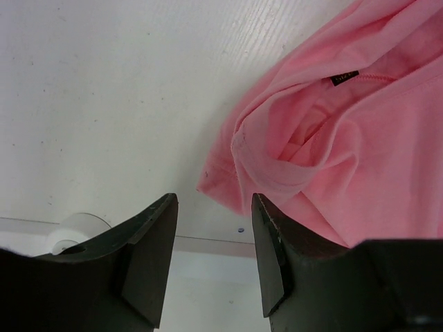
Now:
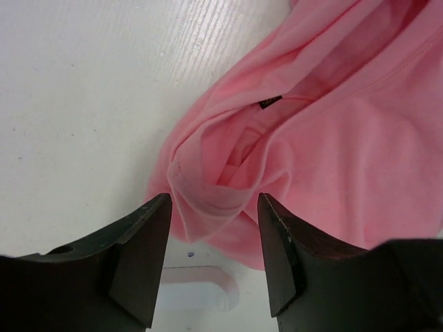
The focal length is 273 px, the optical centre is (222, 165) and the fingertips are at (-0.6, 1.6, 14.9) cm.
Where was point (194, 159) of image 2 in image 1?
[259, 131]
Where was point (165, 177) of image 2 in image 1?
[228, 148]
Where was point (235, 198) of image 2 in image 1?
[297, 176]
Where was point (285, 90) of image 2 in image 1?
[364, 65]
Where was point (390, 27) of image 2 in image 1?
out of view
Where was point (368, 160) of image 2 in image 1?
out of view
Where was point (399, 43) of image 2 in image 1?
out of view
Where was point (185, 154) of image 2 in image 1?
[251, 125]
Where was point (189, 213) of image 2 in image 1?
[249, 185]
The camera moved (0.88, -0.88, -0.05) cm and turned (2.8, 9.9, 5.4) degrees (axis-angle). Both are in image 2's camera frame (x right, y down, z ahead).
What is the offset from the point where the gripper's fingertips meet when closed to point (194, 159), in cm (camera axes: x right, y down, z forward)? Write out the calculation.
Same point in image 1: (259, 131)
Lens distortion: small
With the camera's turn undone = (259, 131) rotated by (-2.8, -9.9, -5.4) degrees = (209, 144)
Shift in x = 209 − 194 = 15 px
Pixels from centre = 209 − 222 = -13 px
Depth = (focal length × move right − pixels from centre × move ahead) ÷ shift = (273 × 0.88 − (-13) × (-0.05)) ÷ 15 = (240.24 − 0.65) ÷ 15 = 239.59 ÷ 15 = 16.0 cm
Right of the camera = (x − centre x) × depth ÷ focal length = (194 − 222) × 16.0 ÷ 273 = -1.6 cm
Down from the camera = (y − centre y) × depth ÷ focal length = (159 − 165) × 16.0 ÷ 273 = -0.4 cm
From the fingertips = (right, down, depth) − fingertips = (-1.6, -0.4, 16.0) − (-0.6, 1.6, 14.9) = (-1.0, -2.0, 1.1) cm
Would the fingertips close on that exact spot? no
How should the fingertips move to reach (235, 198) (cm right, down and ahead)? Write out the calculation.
Same point in image 1: (297, 176)
Lens distortion: small
With the camera's turn undone = (297, 176) rotated by (-2.8, -9.9, -5.4) degrees = (250, 184)
Shift in x = 250 − 235 = 15 px
Pixels from centre = 250 − 222 = 28 px
Depth = (focal length × move right − pixels from centre × move ahead) ÷ shift = (273 × 0.88 − 28 × (-0.05)) ÷ 15 = (240.24 − (-1.4)) ÷ 15 = 241.64 ÷ 15 = 16.1 cm
Right of the camera = (x − centre x) × depth ÷ focal length = (235 − 222) × 16.1 ÷ 273 = 0.8 cm
Down from the camera = (y − centre y) × depth ÷ focal length = (198 − 165) × 16.1 ÷ 273 = 1.9 cm
From the fingertips = (right, down, depth) − fingertips = (0.8, 1.9, 16.1) − (-0.6, 1.6, 14.9) = (1.4, 0.3, 1.2) cm
Would the fingertips close on that exact spot? maybe
